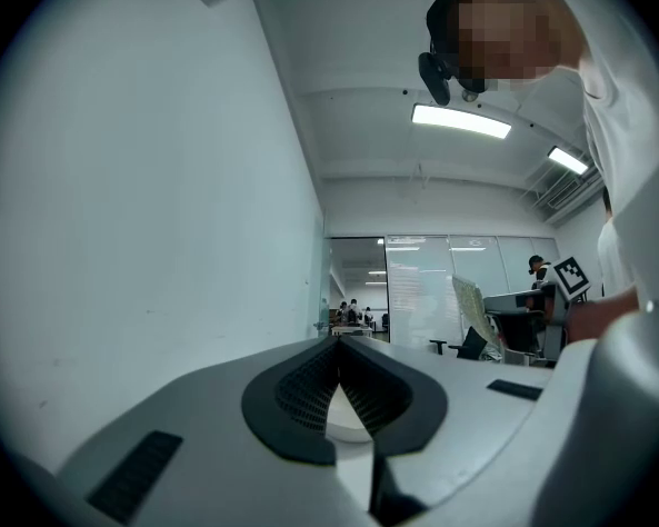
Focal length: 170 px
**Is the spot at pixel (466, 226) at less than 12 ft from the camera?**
Yes.

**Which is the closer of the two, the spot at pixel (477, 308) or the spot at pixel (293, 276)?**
The spot at pixel (477, 308).

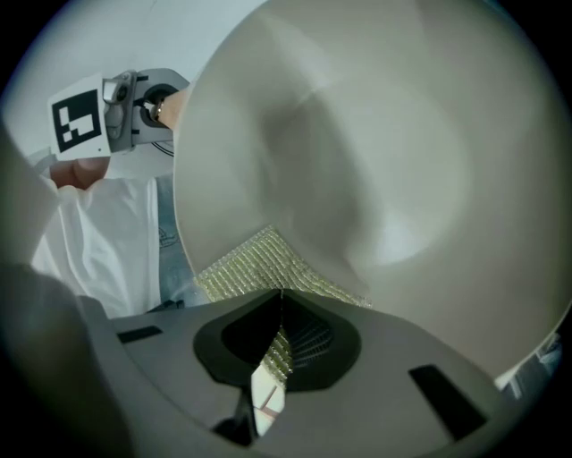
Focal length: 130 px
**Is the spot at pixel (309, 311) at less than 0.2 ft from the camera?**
No.

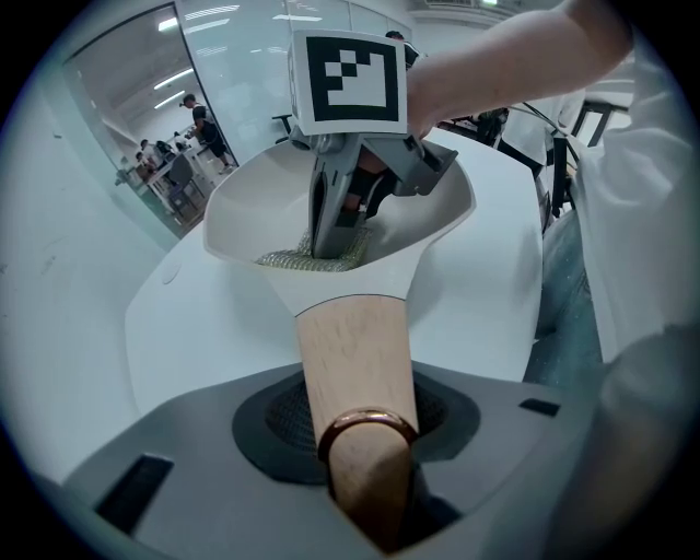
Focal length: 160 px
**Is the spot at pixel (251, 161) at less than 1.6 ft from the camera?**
Yes.

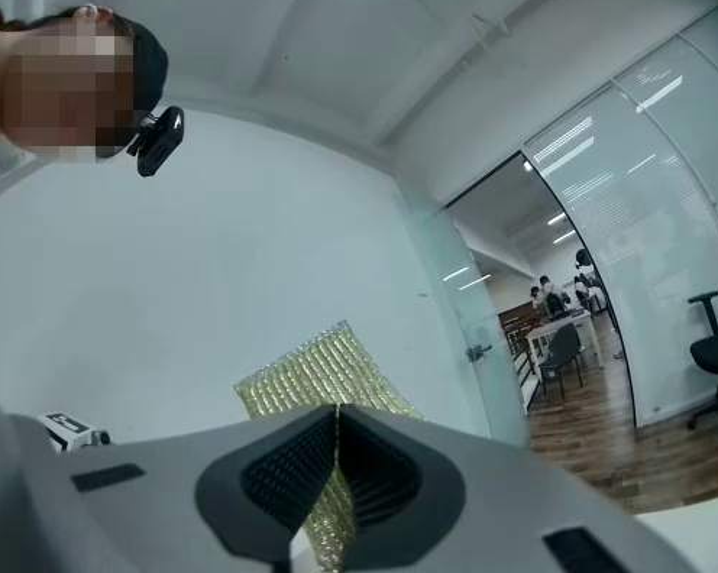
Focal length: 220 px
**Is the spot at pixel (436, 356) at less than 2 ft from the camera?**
No.

